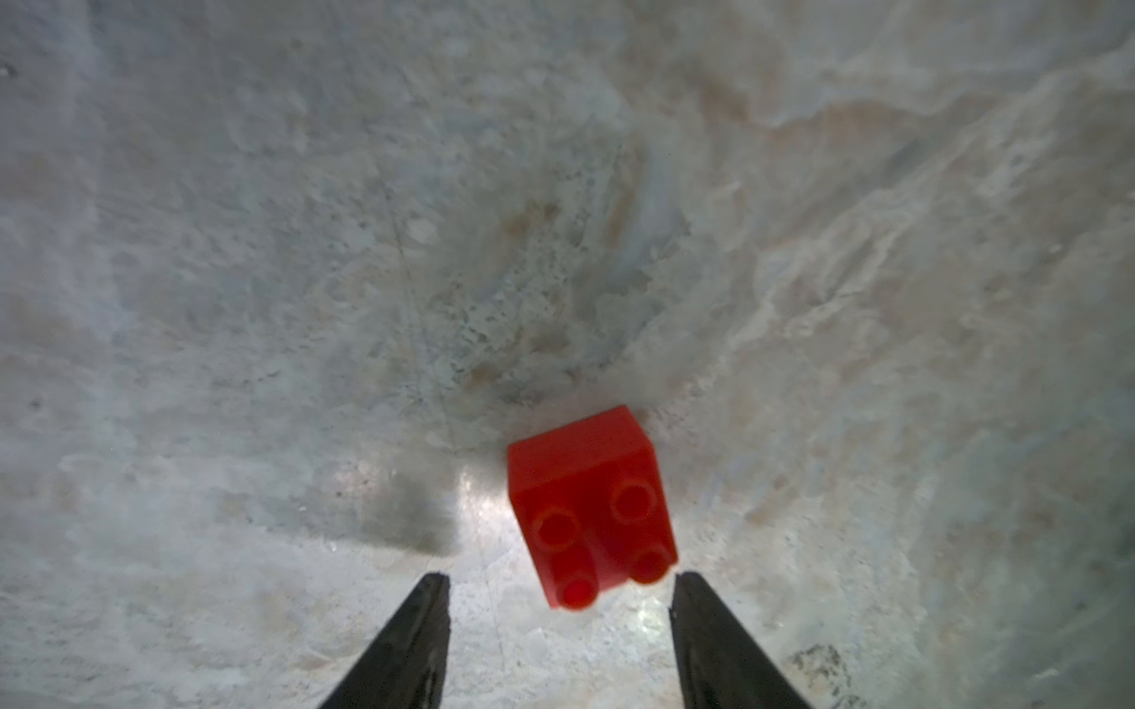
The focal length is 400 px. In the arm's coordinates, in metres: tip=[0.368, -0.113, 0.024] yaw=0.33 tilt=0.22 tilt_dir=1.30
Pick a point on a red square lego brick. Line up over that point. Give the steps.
Red square lego brick: at (590, 509)
Where the gripper would land: (560, 586)
Offset right in the picture ≈ 0.005 m
Offset up in the picture ≈ 0.025 m
Picture right, in the arm's axes = (cos(yaw), sin(yaw)) = (cos(0.33), sin(0.33)) = (0.946, 0.324)
Picture up, in the arm's axes = (-sin(yaw), cos(yaw)) = (-0.324, 0.946)
Move = offset right · picture right + offset up · picture up = 0.005 · (0.946, 0.324) + 0.025 · (-0.324, 0.946) = (-0.003, 0.025) m
Target = tip + move = (0.368, -0.113) + (-0.003, 0.025) = (0.365, -0.088) m
Distance to move = √((-0.003)² + 0.025²) = 0.025 m
Lined up before moving (within 0.02 m)? 0.025 ≥ 0.02, so no
